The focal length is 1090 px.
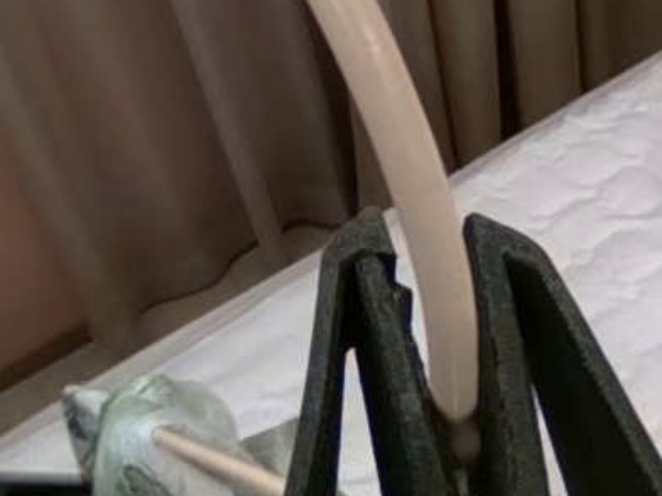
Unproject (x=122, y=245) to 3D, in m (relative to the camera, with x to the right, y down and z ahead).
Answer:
(-0.367, -0.002, 1.899)

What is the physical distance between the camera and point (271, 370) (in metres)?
1.057

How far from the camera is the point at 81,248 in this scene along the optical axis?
5.930ft

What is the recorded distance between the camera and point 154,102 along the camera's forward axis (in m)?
1.785

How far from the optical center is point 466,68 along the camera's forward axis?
1803 millimetres

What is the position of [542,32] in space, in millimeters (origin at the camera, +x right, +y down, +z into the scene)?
(346, -353, 1799)

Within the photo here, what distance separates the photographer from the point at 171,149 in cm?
183.3

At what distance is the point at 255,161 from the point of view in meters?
1.873

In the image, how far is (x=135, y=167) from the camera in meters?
1.832

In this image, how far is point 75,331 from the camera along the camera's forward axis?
6.258ft

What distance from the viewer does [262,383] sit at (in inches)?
41.14

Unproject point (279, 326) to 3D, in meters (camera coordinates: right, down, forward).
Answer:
(-0.055, 0.080, 1.099)
